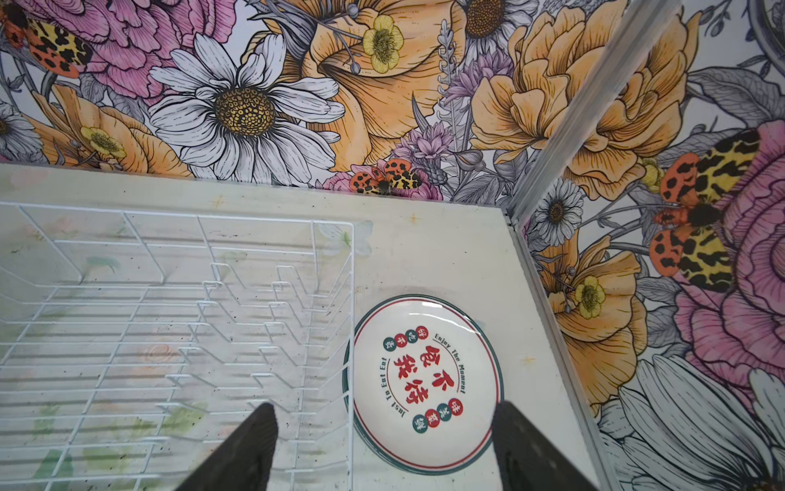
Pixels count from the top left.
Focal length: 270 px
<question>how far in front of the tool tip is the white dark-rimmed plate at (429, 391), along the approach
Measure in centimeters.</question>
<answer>17.5 cm</answer>
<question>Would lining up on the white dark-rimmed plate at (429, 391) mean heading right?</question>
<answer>yes</answer>
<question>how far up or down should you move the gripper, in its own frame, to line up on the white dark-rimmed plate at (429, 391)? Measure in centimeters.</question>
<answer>down: 20.3 cm</answer>
